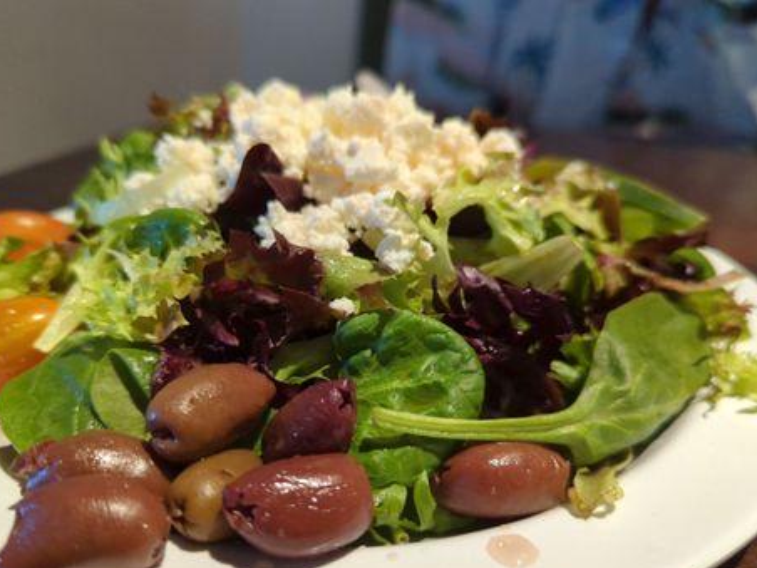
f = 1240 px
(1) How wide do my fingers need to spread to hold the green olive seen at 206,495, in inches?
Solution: 0.6
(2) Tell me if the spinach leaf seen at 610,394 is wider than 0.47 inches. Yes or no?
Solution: yes
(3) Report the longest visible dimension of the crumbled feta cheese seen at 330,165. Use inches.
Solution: 3.1
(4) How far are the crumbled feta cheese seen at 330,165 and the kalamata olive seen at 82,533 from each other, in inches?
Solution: 3.8
